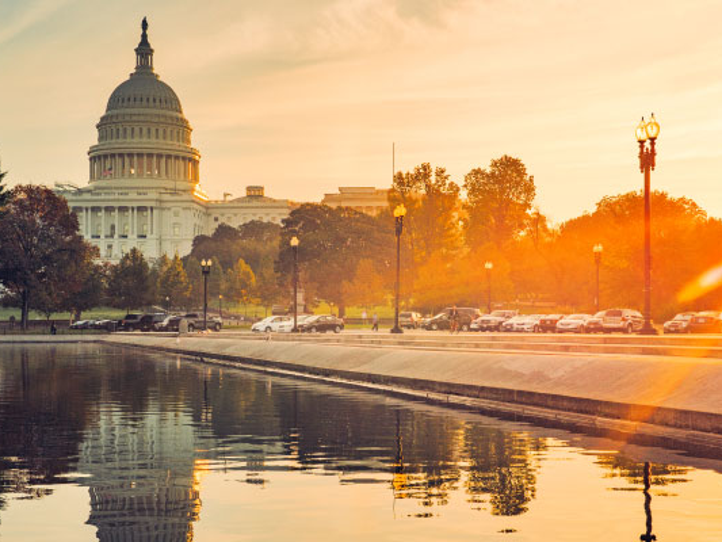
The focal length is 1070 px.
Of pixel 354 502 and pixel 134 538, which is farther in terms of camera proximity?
pixel 354 502

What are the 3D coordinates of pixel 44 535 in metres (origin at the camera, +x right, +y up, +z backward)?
(-2.69, -2.25, -9.20)

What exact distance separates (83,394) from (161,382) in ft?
16.8

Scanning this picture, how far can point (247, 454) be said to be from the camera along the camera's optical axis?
14.7 m

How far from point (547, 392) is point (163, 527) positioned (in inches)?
515

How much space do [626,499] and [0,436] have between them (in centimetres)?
1023

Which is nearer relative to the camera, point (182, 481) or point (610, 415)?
point (182, 481)

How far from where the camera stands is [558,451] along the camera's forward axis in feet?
48.3

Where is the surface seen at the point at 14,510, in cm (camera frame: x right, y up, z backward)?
(-334, -230, -1044)

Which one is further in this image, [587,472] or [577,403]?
[577,403]

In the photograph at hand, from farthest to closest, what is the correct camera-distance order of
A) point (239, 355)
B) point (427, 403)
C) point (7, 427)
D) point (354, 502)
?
point (239, 355) > point (427, 403) > point (7, 427) > point (354, 502)

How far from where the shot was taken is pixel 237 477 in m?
12.5

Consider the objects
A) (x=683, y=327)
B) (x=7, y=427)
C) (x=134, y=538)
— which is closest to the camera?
(x=134, y=538)

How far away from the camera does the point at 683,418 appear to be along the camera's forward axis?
16.4 metres

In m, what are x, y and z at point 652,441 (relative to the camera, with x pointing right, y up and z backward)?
(4.32, -2.52, -15.79)

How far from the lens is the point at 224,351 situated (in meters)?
49.0

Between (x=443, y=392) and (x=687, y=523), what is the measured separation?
50.1 feet

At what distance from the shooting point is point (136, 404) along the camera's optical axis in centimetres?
2325

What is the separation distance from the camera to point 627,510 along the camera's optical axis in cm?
1011

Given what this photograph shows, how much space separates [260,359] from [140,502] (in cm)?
2914

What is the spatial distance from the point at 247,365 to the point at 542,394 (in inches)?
847

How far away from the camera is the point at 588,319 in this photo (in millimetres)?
68952

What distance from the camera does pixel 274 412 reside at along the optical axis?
823 inches
